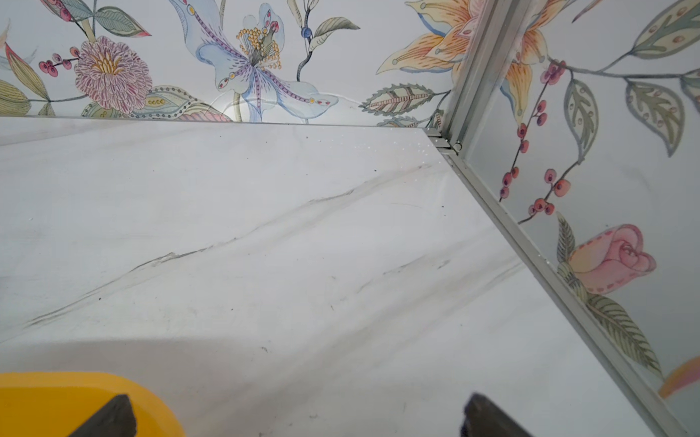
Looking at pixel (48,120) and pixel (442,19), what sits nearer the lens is pixel (48,120).
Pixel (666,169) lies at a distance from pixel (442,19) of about 27.6 cm.
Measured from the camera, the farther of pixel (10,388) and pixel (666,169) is pixel (666,169).
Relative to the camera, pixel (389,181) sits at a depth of 36.3 cm.
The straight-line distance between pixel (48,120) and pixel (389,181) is 39.6 cm.
